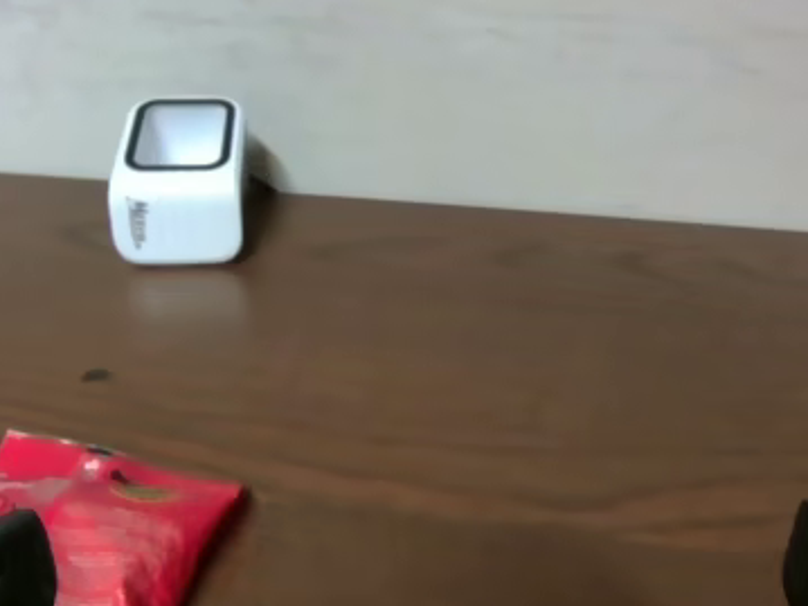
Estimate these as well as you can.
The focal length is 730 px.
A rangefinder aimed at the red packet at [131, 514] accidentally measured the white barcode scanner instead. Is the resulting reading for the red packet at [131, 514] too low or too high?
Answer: too high
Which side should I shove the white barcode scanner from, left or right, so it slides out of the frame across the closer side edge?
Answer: right
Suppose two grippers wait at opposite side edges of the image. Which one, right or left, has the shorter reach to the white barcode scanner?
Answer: left
